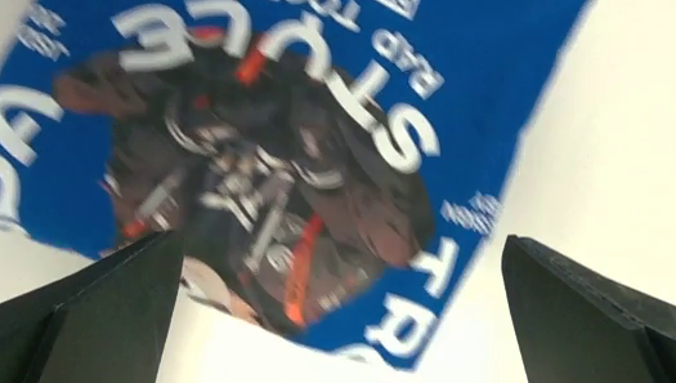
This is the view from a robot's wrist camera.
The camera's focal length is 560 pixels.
The point at (x=46, y=178) or the point at (x=164, y=333): which one is farther away from the camera? the point at (x=46, y=178)
20 centimetres — is the point at (x=411, y=173) closer than that to the camera? no
how far is it the point at (x=487, y=84) to the point at (x=186, y=382)
A rough figure will do. 23 centimetres
closest to cam between the point at (x=487, y=84) and the point at (x=649, y=206)? the point at (x=487, y=84)
